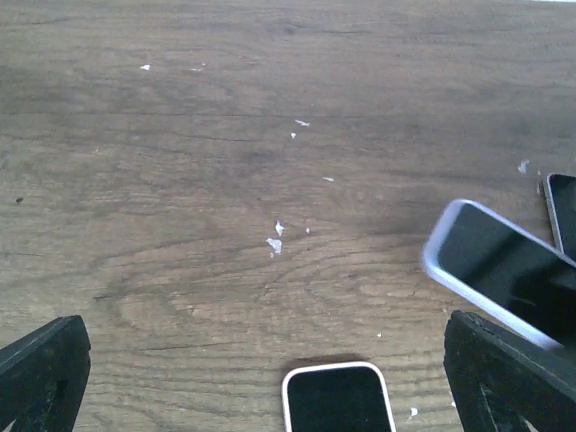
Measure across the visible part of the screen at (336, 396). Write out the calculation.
Real size ~ 7.6 cm
Opposite edges: (281, 396), (387, 396)
Size in pixels = 387 - 281 = 106 px
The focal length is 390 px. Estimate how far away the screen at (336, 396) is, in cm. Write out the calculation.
Distance = focal length * real size / size in pixels = 390 * 7.6 / 106 = 28.0 cm
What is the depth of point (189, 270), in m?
0.325
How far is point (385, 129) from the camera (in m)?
0.415
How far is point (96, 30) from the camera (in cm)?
45.7
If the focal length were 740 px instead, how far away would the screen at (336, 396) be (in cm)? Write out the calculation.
Distance = focal length * real size / size in pixels = 740 * 7.6 / 106 = 53.1 cm
